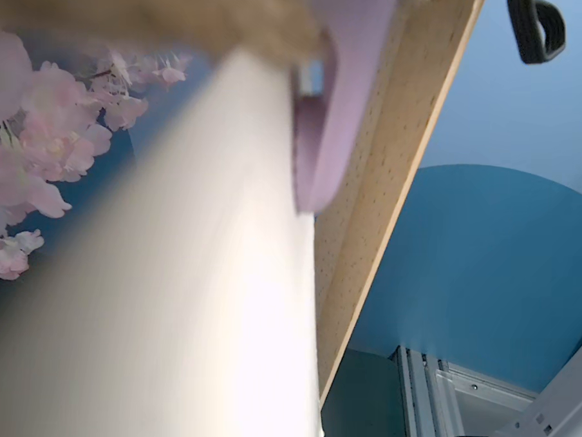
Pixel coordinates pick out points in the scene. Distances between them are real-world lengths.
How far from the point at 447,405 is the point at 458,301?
0.481 ft

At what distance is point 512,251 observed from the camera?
620 millimetres

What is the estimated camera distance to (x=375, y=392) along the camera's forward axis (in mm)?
599

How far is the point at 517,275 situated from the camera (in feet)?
2.091

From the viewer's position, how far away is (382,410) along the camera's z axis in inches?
22.69

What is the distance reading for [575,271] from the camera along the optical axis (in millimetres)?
632

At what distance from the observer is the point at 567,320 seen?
2.204 feet

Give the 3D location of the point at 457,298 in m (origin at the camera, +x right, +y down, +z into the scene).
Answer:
(0.263, 0.120, 0.657)

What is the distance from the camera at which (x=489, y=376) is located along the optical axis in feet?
2.350

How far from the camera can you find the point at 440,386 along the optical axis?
0.643 metres

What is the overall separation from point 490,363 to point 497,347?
0.116 ft

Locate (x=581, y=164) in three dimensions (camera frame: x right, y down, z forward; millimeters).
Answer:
(389, -67, 561)

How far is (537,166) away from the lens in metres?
0.565

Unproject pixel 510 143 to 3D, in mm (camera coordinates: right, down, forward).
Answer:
(288, -89, 553)
